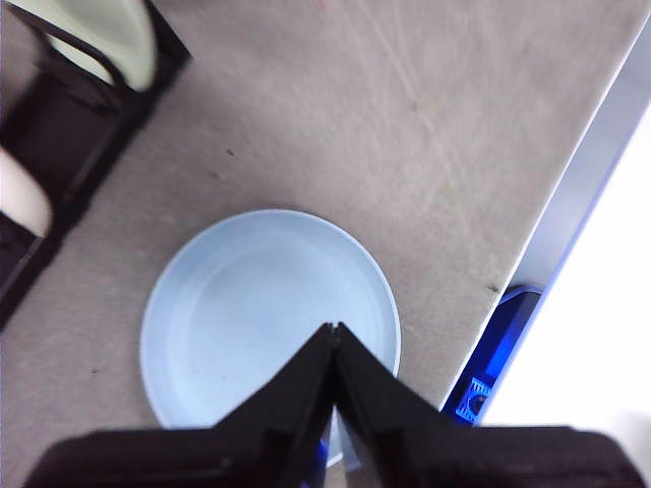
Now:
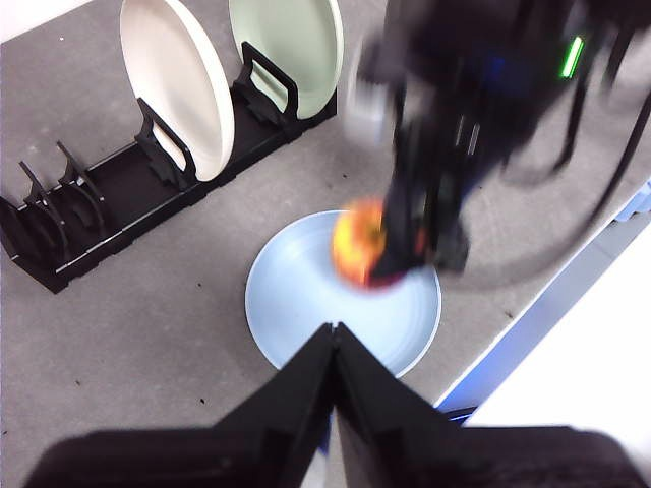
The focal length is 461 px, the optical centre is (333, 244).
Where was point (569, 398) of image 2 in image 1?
[593, 379]
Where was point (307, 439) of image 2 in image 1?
on the gripper
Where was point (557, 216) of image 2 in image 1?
[531, 115]
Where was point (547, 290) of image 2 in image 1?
[538, 233]
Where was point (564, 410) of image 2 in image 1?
[589, 398]
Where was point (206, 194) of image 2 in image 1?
[60, 242]
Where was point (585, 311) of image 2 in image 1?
[594, 249]
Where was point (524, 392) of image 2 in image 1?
[534, 388]
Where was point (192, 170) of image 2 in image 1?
[17, 228]
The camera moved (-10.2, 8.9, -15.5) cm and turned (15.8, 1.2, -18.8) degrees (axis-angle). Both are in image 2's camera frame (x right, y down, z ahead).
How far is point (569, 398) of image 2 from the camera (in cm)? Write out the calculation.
Match in image 1: (593, 379)
Lens distortion: small
Without the rotation = (593, 379) rotated by (-15.8, -1.2, 18.8) degrees = (533, 621)
Parallax in y = 621 - 398 = 223 px
Pixels from centre = 621 - 244 = 377 px
Depth = (focal length * move down - pixels from centre * move ahead) / parallax = (461 * 8.9 - 377 * (-15.5)) / 223 = (4102.9 - (-5843.5)) / 223 = 9946.4 / 223 = 44.6 cm
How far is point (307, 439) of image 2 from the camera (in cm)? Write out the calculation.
Match in image 1: it moves with the camera, so can't triangulate
Depth ≈ 8.5 cm
